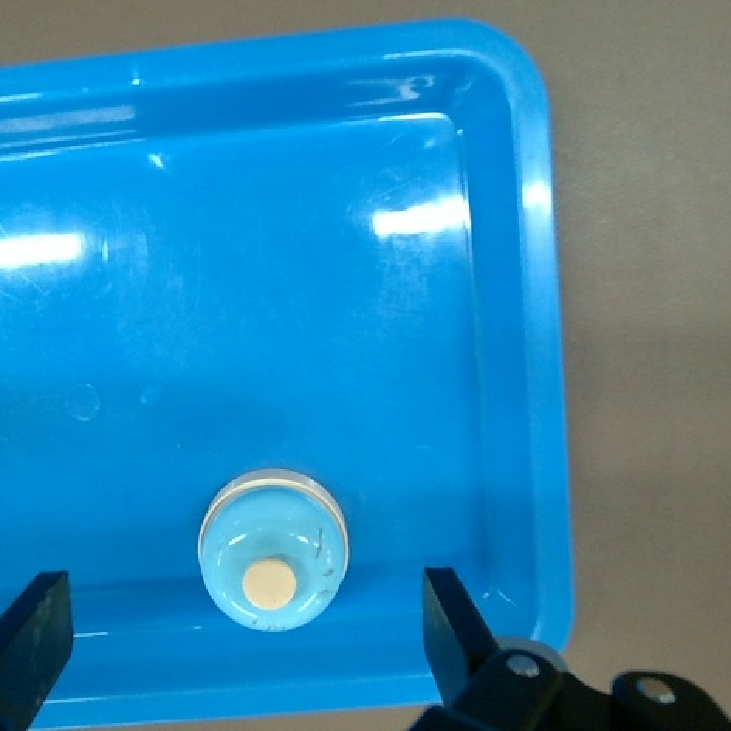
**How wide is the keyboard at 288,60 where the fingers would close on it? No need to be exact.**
Can't see any keyboard

